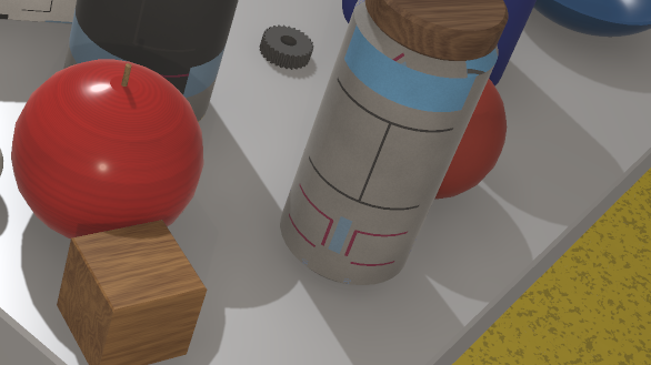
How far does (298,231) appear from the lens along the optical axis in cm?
57.6

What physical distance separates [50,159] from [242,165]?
0.439 feet

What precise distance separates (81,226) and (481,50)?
17.7 centimetres

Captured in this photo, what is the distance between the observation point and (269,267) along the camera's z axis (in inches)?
22.88

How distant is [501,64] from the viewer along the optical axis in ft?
2.395

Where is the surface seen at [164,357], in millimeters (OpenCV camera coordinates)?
(-65, 71, 522)

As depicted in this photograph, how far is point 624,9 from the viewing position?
84.6 centimetres

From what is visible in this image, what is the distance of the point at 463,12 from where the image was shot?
507mm

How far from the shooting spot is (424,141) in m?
0.527

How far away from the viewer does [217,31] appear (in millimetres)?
596

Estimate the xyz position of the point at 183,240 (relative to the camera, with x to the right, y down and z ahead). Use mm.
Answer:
(-64, 26, 579)

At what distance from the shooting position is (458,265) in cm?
61.8

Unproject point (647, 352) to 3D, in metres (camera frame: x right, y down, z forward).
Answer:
(0.448, 0.237, 1.808)

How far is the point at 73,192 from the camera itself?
0.515 meters
